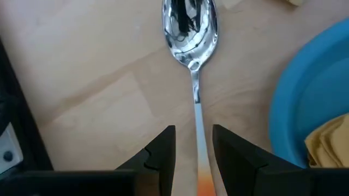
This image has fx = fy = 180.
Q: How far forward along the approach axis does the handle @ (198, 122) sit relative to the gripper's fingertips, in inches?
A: Roughly 1.1 inches
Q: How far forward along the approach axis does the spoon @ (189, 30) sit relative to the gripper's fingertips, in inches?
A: Roughly 2.0 inches
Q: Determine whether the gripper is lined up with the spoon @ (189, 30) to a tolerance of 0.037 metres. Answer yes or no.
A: No
